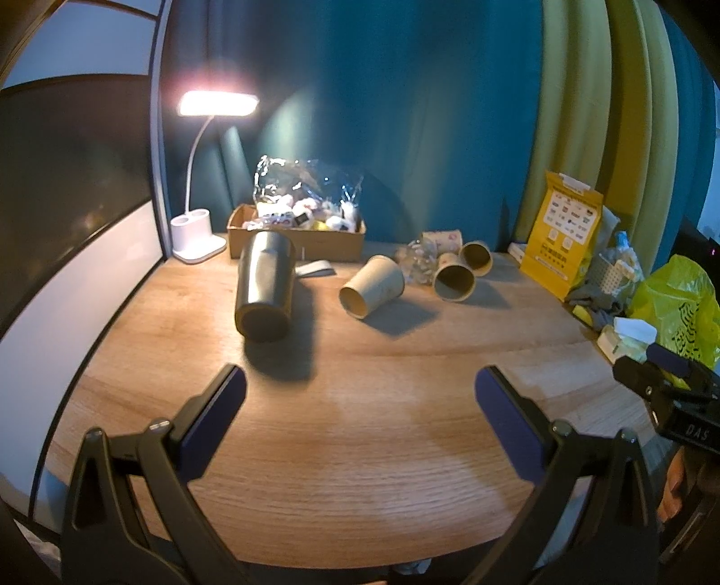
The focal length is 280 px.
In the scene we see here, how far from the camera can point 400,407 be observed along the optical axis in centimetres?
27.7

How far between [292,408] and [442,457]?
159 millimetres

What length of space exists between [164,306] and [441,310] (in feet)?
1.447

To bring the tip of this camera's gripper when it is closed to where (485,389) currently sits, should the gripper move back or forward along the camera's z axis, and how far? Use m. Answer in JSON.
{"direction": "back", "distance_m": 0.032}

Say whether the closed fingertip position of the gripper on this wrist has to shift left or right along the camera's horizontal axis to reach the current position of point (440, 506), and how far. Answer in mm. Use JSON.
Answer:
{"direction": "right", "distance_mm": 73}

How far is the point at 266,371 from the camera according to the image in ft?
0.964

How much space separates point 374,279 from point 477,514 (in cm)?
31.6

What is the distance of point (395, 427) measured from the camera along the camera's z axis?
255 mm

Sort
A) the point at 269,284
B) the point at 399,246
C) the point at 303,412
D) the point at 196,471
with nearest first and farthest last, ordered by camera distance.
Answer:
the point at 196,471, the point at 303,412, the point at 269,284, the point at 399,246

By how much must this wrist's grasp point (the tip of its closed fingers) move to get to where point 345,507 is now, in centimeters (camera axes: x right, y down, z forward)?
(-1.1, 14.7, 5.1)

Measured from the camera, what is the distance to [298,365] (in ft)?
1.012

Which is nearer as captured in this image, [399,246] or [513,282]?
[513,282]

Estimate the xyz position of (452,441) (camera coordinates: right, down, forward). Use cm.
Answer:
(9.8, 15.4, 24.4)

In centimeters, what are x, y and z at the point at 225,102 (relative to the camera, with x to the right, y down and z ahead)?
(-21.8, -31.2, 33.4)

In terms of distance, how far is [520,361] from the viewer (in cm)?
34.6

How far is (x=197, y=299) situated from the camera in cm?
37.6

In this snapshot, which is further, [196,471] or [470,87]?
[470,87]

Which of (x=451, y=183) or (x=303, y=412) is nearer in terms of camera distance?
(x=303, y=412)

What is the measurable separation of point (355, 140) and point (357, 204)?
0.138m

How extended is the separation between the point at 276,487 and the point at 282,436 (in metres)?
0.054

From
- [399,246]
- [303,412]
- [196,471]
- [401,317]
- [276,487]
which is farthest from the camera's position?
[399,246]

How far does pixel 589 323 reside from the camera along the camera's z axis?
0.416 m

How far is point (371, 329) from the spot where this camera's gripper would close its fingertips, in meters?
0.247

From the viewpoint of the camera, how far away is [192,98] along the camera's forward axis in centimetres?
27.2

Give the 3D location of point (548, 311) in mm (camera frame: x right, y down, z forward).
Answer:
(381, 37, 458)

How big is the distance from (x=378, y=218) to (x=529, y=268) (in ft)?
1.257

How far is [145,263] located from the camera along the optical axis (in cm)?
39.1
